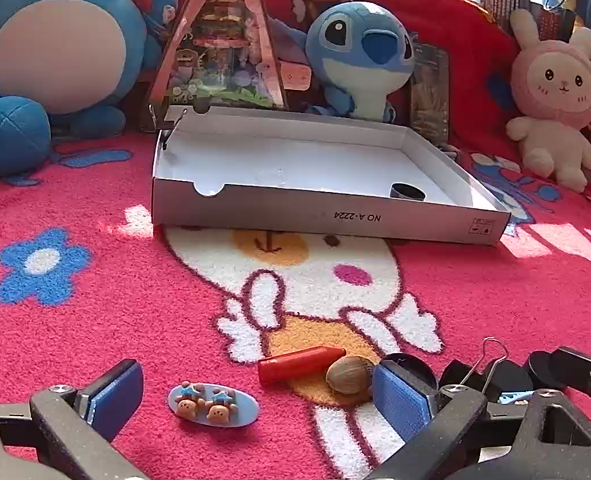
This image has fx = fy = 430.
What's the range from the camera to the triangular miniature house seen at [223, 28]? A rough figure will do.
Approximately 449 mm
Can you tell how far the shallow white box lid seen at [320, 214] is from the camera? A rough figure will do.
Approximately 306 mm
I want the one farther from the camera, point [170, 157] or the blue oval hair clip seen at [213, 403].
Point [170, 157]
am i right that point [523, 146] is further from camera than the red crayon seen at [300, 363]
Yes
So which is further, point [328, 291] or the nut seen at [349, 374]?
Point [328, 291]
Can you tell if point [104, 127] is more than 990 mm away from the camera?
No
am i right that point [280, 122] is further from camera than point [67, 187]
Yes
